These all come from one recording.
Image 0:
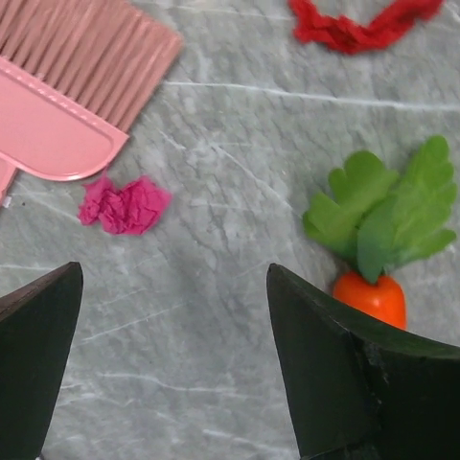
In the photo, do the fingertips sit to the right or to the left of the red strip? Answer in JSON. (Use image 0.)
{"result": "left"}
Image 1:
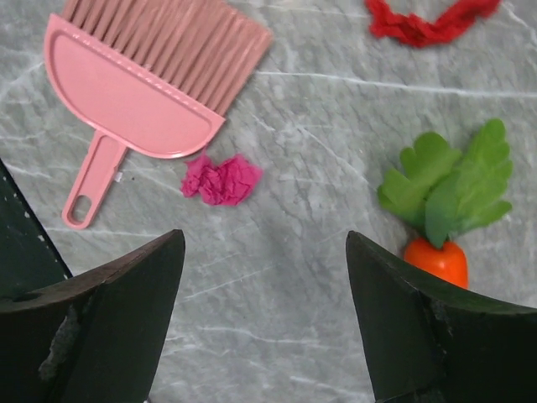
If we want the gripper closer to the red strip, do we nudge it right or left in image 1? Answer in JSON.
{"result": "right"}
